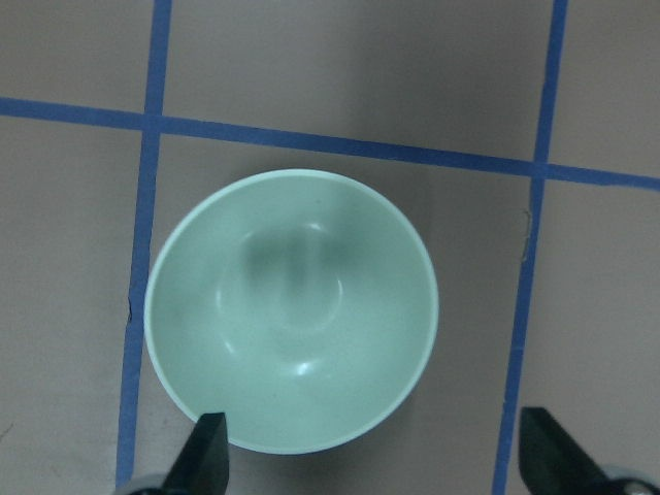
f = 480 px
Q: alignment move for the green bowl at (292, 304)?
[A] 3.8 cm to the right and 0.9 cm up
[B] 3.8 cm to the left and 0.9 cm up
A: B
Q: Along the tool's pointing axis, how far past the tip is the green bowl?
[A] 13.2 cm
[B] 5.7 cm
[C] 8.6 cm
A: A
